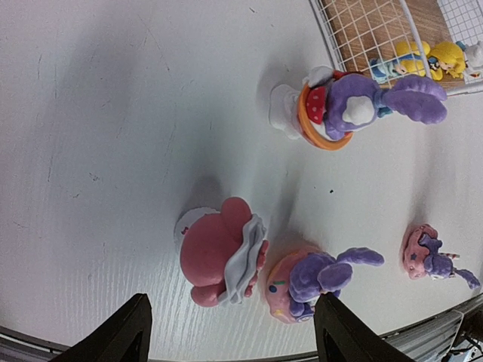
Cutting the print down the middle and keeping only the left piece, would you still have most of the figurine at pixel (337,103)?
no
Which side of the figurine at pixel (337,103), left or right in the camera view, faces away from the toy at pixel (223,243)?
right
